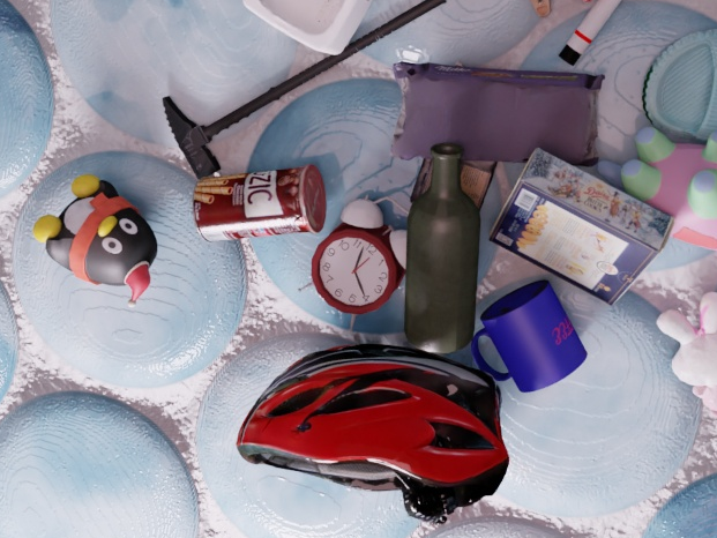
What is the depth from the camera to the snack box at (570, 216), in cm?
101.8
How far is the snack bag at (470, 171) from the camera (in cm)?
107.8
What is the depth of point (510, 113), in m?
1.002
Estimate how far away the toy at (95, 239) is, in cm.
111.2
